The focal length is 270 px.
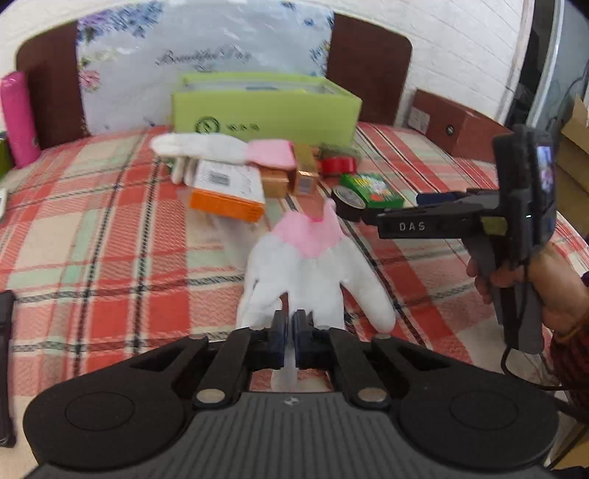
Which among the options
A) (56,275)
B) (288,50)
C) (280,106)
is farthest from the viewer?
(288,50)

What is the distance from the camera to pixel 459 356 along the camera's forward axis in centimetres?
18.2

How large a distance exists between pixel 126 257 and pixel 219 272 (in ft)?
0.295

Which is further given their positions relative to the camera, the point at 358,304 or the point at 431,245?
the point at 431,245

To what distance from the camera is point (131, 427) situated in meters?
0.043

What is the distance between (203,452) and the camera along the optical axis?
0.133 feet

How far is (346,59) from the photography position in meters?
0.461

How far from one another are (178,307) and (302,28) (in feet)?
1.696

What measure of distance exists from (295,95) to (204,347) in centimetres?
35.8

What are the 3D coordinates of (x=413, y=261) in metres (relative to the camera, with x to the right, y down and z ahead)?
(0.125, 0.012, 0.259)

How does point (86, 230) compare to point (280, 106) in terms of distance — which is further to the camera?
point (280, 106)

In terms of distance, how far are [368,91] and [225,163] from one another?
1.442ft

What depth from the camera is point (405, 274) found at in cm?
24.4

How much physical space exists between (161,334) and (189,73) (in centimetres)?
45.4

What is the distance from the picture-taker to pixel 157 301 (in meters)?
0.188

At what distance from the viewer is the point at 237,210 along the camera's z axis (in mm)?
237

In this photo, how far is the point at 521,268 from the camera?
0.139 metres

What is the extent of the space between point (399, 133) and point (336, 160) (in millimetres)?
321

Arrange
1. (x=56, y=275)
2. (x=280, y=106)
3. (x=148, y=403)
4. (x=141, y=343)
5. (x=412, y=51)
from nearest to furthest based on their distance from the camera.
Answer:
1. (x=148, y=403)
2. (x=141, y=343)
3. (x=56, y=275)
4. (x=280, y=106)
5. (x=412, y=51)

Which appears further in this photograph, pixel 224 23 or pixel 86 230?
pixel 224 23

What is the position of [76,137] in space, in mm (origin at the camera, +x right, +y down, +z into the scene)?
(-432, -226, 391)

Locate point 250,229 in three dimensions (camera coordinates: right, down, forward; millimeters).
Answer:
(-38, -19, 256)

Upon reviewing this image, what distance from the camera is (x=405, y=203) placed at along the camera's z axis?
13.49 inches
